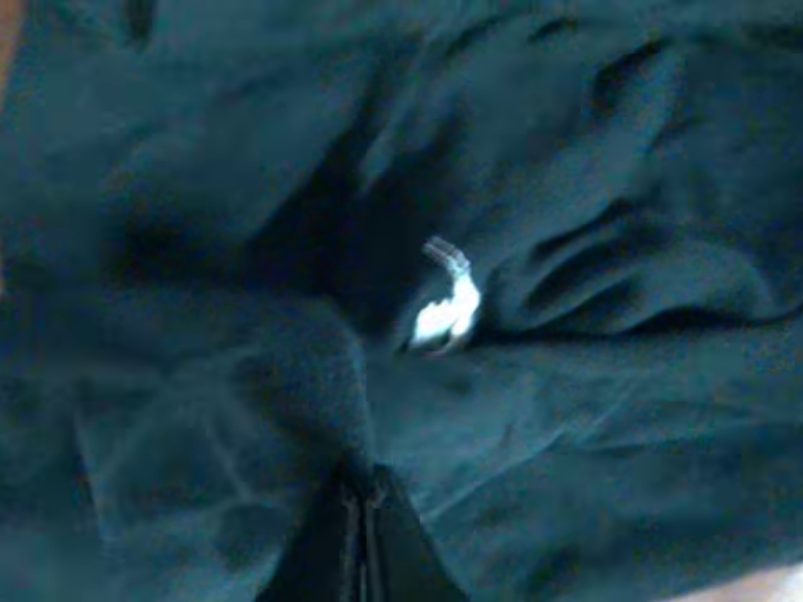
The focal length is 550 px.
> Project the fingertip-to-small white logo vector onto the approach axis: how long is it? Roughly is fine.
That'd be 6 centimetres.
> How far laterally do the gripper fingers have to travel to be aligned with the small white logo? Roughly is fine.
Looks like 2 centimetres to the right.
